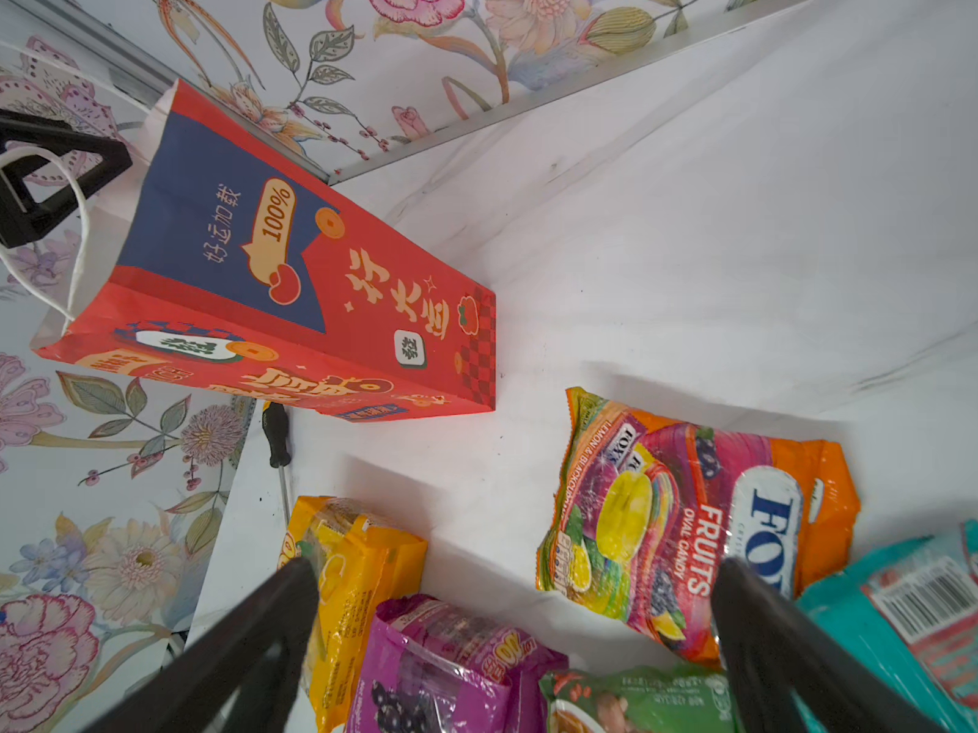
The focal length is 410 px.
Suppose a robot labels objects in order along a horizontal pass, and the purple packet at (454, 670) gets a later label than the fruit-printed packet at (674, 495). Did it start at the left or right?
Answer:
right
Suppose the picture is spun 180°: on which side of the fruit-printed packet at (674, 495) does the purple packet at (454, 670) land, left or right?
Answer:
right
